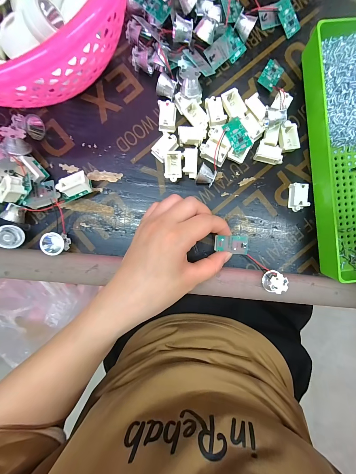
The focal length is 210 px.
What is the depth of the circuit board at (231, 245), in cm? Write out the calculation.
Edges: (214, 243), (248, 245)
Actual span ≈ 3.5 cm
Span in pixels = √((248 − 214)² + (245 − 243)²) = 34 px
Depth = focal length × actual span / span in pixels = 210 × 3.5 / 34 = 21.6 cm
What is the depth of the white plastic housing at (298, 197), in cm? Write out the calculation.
Edges: (297, 182), (297, 211)
Actual span ≈ 3.2 cm
Span in pixels = 211 − 182 = 29 px
Depth = focal length × actual span / span in pixels = 210 × 3.2 / 29 = 23.2 cm
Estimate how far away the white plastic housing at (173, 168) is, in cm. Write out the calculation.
Edges: (173, 150), (173, 182)
Actual span ≈ 3.4 cm
Span in pixels = 182 − 150 = 32 px
Depth = focal length × actual span / span in pixels = 210 × 3.4 / 32 = 22.3 cm
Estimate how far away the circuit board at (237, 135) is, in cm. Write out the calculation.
Edges: (230, 120), (245, 150)
Actual span ≈ 3.5 cm
Span in pixels = √((245 − 230)² + (150 − 120)²) = 34 px
Depth = focal length × actual span / span in pixels = 210 × 3.5 / 34 = 21.6 cm
